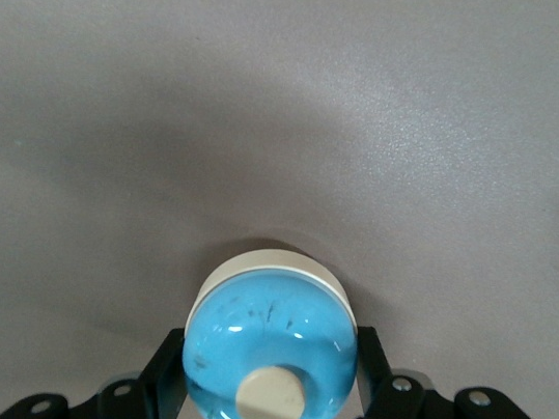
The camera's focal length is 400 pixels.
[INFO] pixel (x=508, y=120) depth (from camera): 0.143 metres
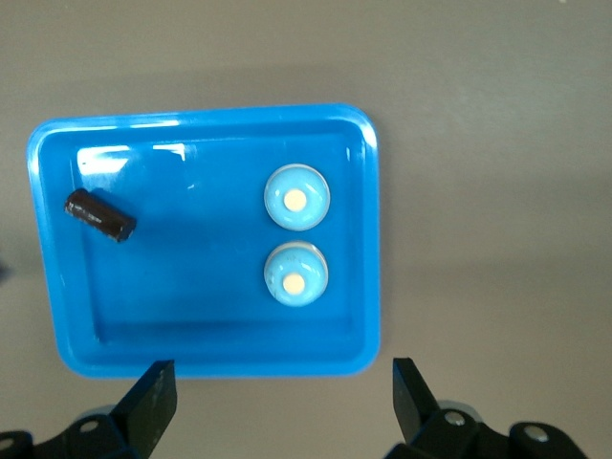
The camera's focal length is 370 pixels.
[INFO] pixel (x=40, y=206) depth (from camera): 0.355 metres
